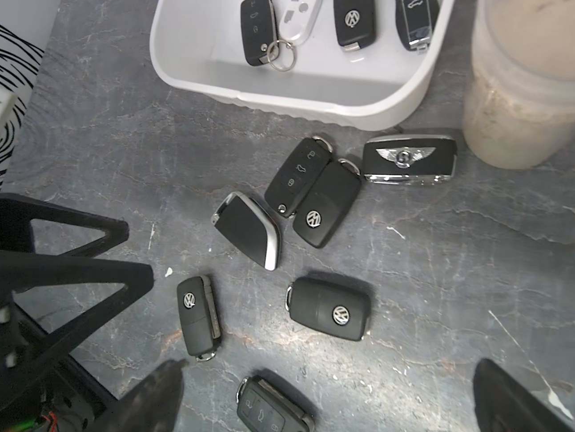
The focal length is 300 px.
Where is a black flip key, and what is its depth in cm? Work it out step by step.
Location: (354, 5)
Edges: (333, 9), (374, 6)
Span in pixels = √((374 - 333)² + (9 - 6)²) = 41 px
Physical span ≈ 3.5 cm
Depth = focal length × physical span / span in pixels = 300 × 3.5 / 41 = 25.6 cm
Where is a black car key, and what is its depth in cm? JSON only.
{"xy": [271, 415], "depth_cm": 23.0}
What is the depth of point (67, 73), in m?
0.427
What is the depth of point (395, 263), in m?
0.226
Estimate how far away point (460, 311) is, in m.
0.206
